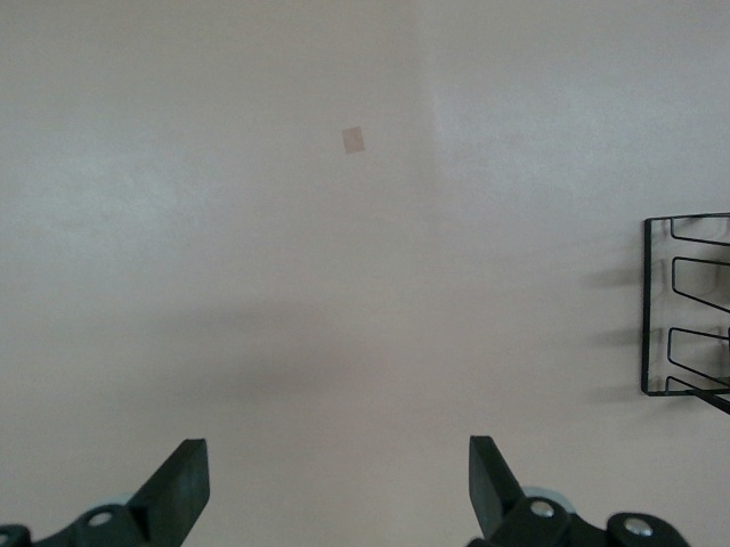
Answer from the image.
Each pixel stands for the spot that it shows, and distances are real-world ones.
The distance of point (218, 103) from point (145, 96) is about 9 cm.
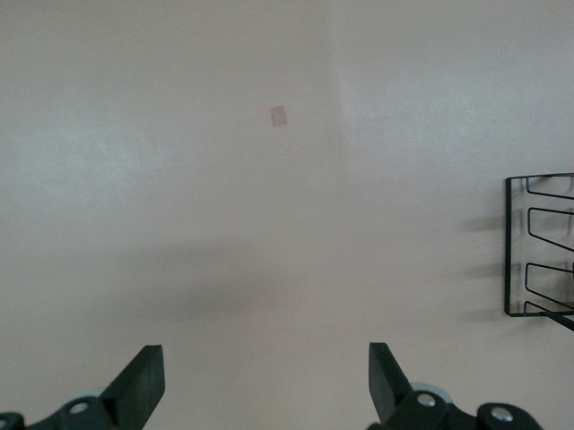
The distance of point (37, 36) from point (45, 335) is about 51 cm.
